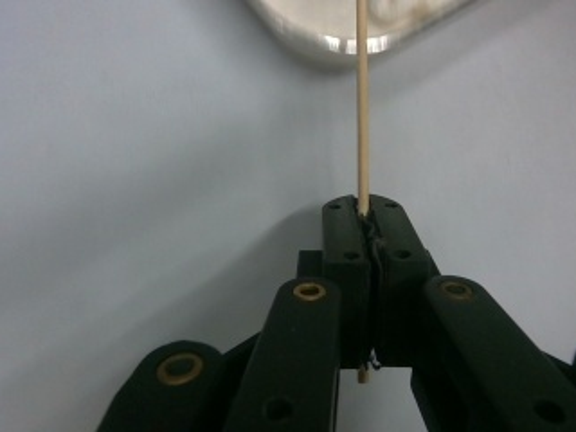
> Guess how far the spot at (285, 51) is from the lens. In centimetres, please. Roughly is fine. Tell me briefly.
The camera sees the spot at (285, 51) at a depth of 13 cm.
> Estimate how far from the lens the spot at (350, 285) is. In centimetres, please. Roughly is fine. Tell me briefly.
Relative to the camera, the spot at (350, 285) sits at a depth of 8 cm.
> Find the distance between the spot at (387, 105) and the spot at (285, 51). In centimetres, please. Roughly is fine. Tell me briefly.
distance from the spot at (387, 105) to the spot at (285, 51) is roughly 4 cm
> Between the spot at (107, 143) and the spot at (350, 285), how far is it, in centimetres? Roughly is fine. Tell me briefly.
The spot at (350, 285) and the spot at (107, 143) sit about 8 cm from each other.
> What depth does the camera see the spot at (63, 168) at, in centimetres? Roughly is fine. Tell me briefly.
In camera coordinates, the spot at (63, 168) has a depth of 11 cm.
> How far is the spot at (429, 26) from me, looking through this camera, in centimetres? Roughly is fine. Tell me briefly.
Relative to the camera, the spot at (429, 26) sits at a depth of 13 cm.
